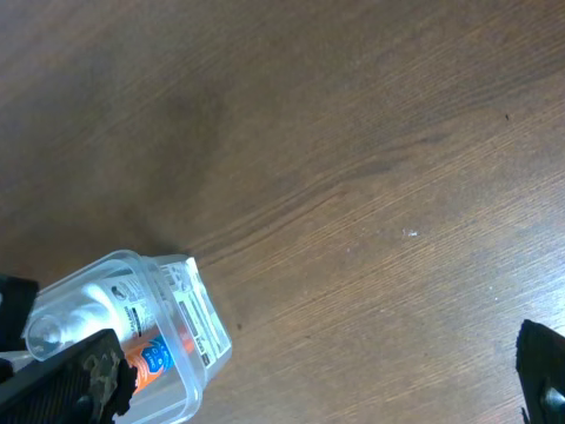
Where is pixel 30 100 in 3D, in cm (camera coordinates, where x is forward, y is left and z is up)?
(42.8, 27.4, 12.1)

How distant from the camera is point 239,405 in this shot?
36.8 cm

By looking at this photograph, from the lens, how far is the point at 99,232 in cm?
40.6

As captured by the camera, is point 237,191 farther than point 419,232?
Yes

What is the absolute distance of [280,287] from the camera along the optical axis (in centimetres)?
35.7

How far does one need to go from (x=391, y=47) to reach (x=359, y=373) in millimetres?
292

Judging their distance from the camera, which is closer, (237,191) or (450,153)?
(450,153)

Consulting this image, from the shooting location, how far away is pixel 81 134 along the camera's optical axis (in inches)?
16.20

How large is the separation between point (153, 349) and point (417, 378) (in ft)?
0.724

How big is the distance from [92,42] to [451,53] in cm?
35.7

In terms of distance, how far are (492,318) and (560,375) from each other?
0.906ft

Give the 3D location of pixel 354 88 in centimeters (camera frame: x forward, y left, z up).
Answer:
(33.9, -6.5, 11.0)

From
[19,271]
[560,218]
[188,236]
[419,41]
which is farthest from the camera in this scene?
[19,271]

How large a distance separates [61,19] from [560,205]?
518mm

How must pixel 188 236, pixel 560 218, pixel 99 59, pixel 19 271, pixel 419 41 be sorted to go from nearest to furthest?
pixel 560 218 < pixel 419 41 < pixel 188 236 < pixel 99 59 < pixel 19 271

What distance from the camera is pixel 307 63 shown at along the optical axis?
35.0cm

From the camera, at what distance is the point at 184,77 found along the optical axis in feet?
1.250

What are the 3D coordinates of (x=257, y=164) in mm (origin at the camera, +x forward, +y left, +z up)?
(362, 23, 45)

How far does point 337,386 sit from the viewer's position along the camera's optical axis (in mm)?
344

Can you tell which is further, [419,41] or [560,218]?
[419,41]

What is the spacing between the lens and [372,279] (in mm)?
335

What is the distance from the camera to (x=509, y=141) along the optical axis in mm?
306

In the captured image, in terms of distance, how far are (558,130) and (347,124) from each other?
0.172 metres
